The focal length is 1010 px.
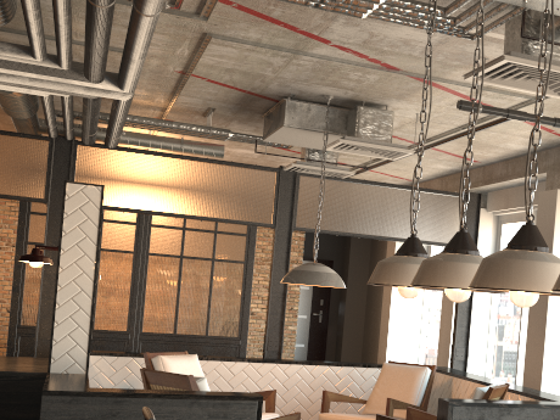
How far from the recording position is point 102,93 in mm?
7819

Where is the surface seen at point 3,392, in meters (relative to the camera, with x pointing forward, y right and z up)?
(7.70, -1.70, -1.22)

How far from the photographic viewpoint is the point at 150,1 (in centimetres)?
502

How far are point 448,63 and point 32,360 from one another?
3.91m

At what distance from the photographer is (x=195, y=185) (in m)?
11.0

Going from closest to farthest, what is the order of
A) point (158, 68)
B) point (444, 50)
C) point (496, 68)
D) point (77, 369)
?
point (496, 68), point (444, 50), point (77, 369), point (158, 68)

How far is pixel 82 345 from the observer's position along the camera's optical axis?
25.5 ft

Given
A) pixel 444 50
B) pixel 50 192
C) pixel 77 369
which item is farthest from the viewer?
pixel 50 192

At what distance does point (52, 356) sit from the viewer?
305 inches

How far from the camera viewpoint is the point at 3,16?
622 centimetres

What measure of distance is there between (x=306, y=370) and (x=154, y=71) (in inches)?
124

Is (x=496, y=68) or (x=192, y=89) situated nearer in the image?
(x=496, y=68)

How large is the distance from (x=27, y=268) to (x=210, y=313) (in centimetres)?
173

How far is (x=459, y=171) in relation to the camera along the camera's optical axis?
40.8 feet

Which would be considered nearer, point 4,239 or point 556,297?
point 556,297

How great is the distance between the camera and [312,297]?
18.5 m

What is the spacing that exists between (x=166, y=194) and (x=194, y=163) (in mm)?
395

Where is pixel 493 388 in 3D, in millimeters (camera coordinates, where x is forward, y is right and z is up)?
(7428, 1476, -1300)

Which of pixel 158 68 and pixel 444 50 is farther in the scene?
pixel 158 68

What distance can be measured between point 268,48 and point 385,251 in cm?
976

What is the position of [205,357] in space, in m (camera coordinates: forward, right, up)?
(10.16, -0.65, -1.36)

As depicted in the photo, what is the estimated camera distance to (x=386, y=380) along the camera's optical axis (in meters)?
9.72

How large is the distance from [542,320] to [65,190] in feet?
13.8
